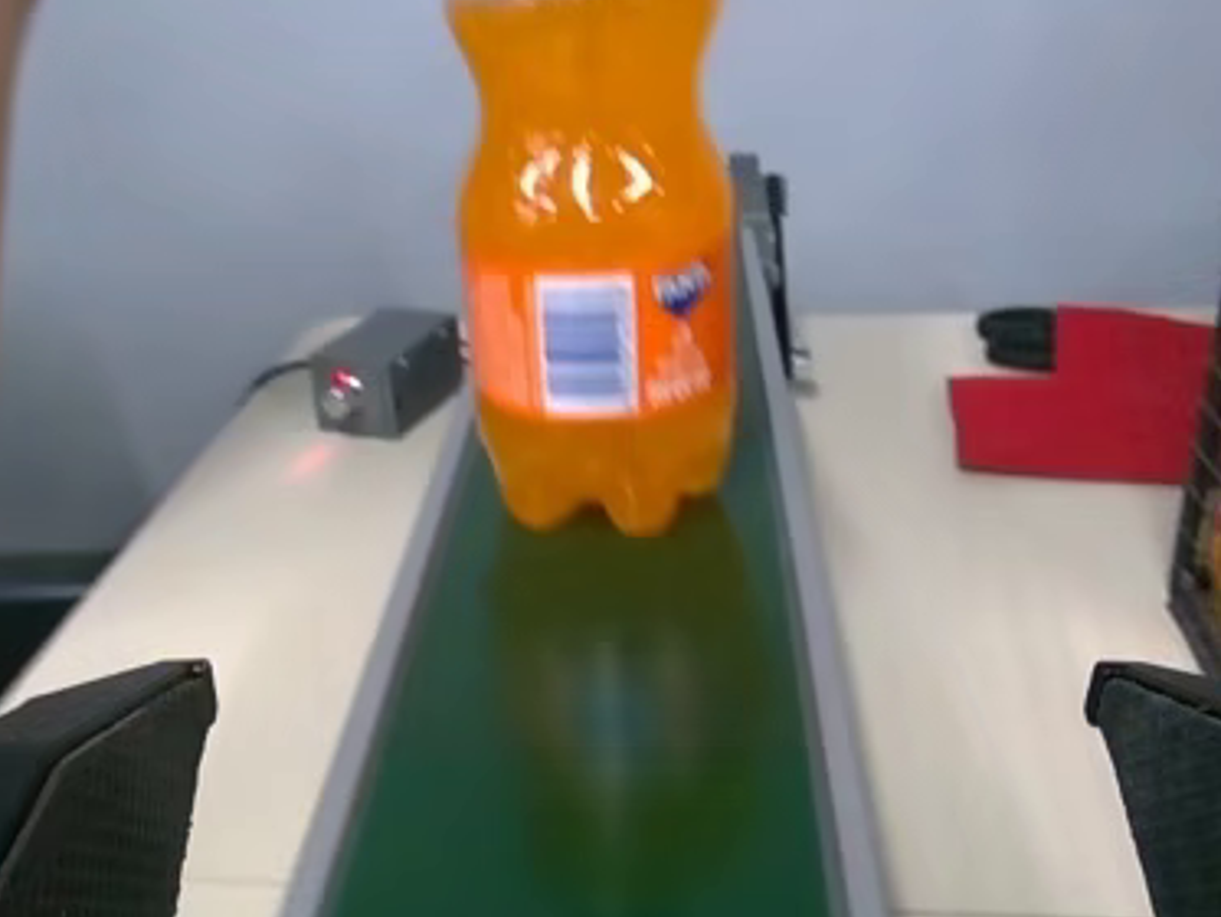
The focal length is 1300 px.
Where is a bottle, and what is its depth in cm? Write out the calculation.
Position in the image: (594, 198)
Edge pixels: (463, 193), (725, 182)
Size in pixels = sqrt((725 - 463)**2 + (193 - 182)**2) = 262 px
True size ~ 6.0 cm
Distance from the camera = focal length * true size / size in pixels = 1300 * 6.0 / 262 = 29.8 cm
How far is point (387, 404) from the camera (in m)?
0.534
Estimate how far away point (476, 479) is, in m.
0.343
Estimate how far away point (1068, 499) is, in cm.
44.5
